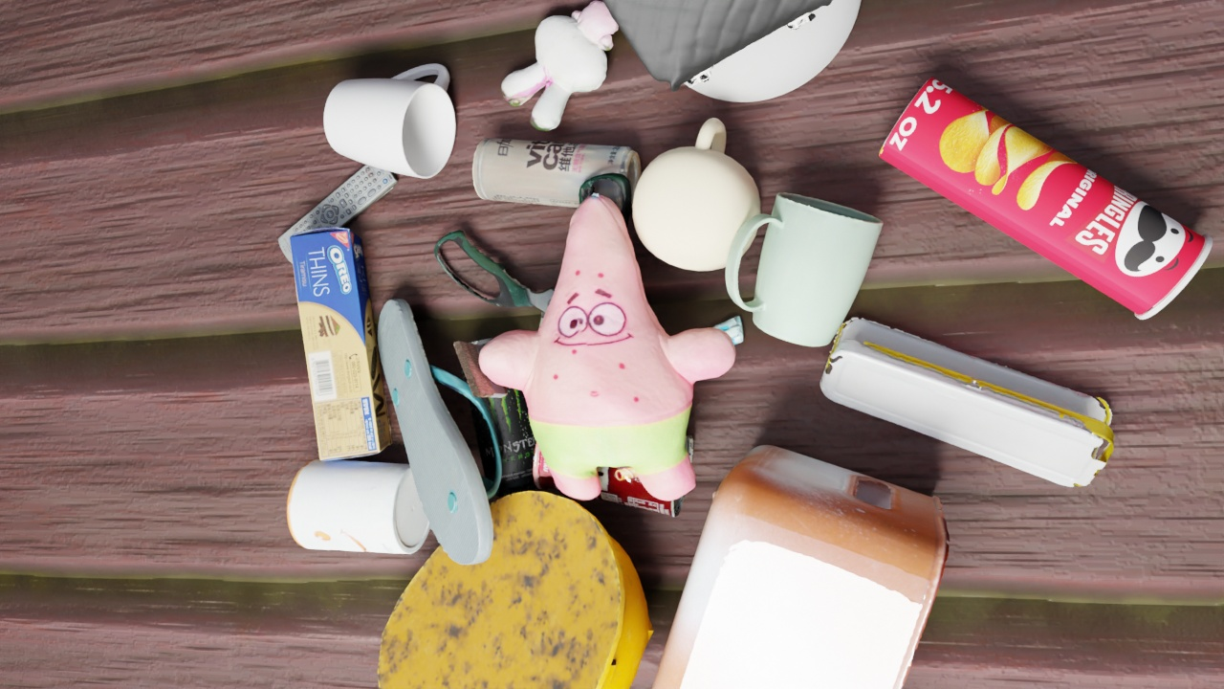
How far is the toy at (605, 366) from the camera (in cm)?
66.4
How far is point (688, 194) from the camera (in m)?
0.643
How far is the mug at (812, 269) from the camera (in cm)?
67.4
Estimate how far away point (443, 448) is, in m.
0.730
